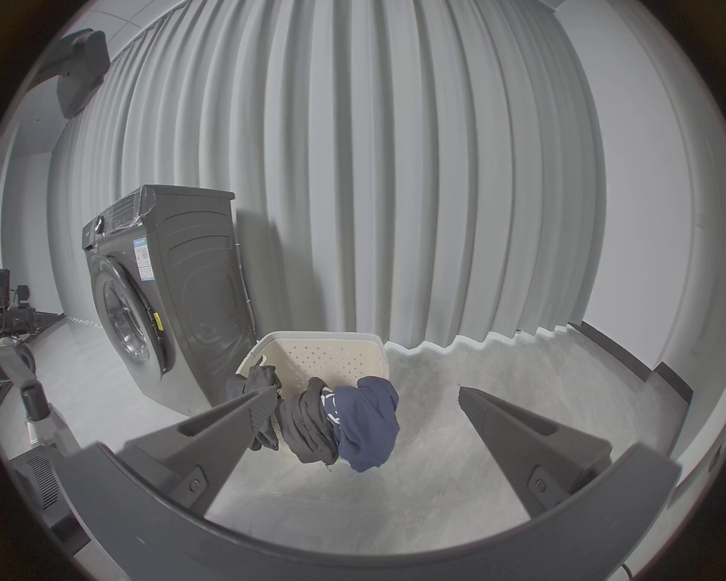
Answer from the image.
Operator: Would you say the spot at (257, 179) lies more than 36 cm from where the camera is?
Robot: Yes
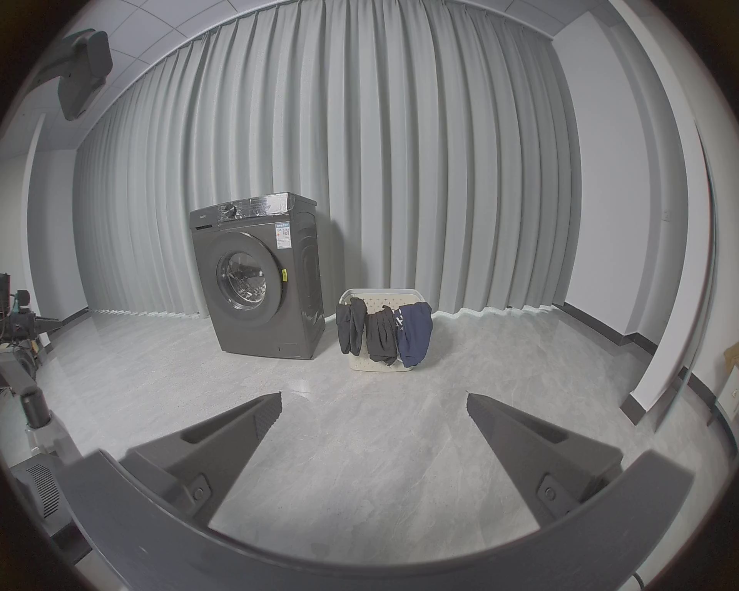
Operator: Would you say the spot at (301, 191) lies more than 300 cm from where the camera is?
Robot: No
